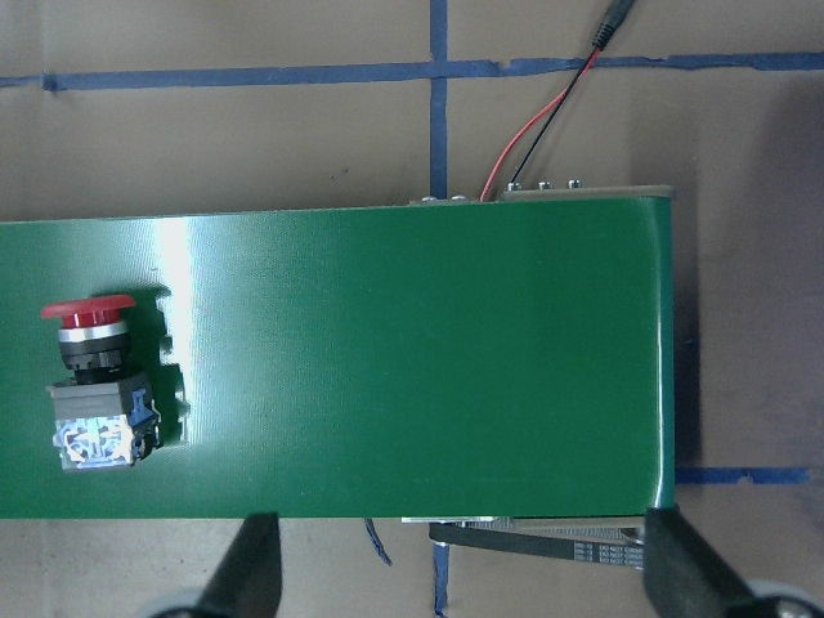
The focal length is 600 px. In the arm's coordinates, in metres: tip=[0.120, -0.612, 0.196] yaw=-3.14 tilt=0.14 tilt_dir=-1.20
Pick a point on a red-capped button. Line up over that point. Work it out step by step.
Red-capped button: pixel (101, 309)
Spot straight below the gripper: (453, 432)
Offset right in the image ~ -0.166 m
Offset up in the image ~ 0.063 m
Image right, in the arm's axes = (cos(yaw), sin(yaw)) = (cos(-3.14), sin(-3.14)) = (-1.000, -0.002)
Image up, in the arm's axes = (-sin(yaw), cos(yaw)) = (0.002, -1.000)
Move = offset right * image right + offset up * image up = -0.166 * (-1.000, -0.002) + 0.063 * (0.002, -1.000) = (0.166, -0.063) m
New position = tip + move = (0.120, -0.612) + (0.166, -0.063) = (0.286, -0.675) m
Distance to move = sqrt(0.166**2 + (-0.063)**2) = 0.178 m
Lined up already (within 0.02 m)? 0.178 >= 0.02, so no
